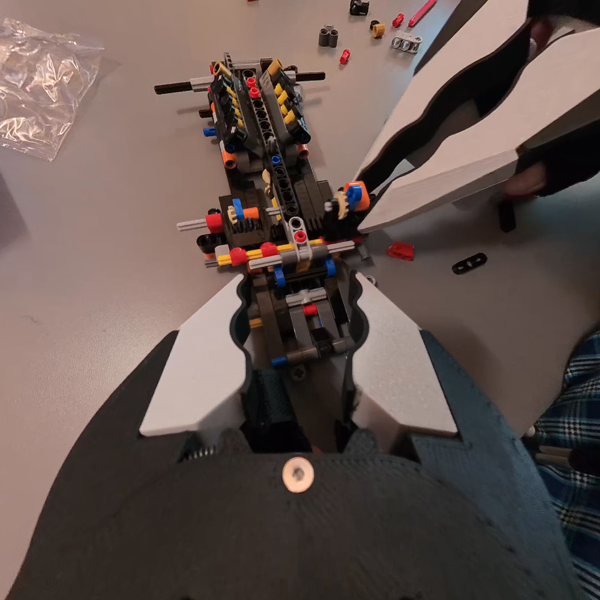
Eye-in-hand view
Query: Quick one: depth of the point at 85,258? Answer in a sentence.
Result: The camera is separated from the point at 85,258 by 154 millimeters.
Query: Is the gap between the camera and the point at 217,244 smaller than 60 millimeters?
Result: No
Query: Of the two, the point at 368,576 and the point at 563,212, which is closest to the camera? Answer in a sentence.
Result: Of the point at 368,576 and the point at 563,212, the camera is closer to the point at 368,576.
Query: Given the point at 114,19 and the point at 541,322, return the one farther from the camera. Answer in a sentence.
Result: Of the point at 114,19 and the point at 541,322, the one farther from the camera is the point at 114,19.
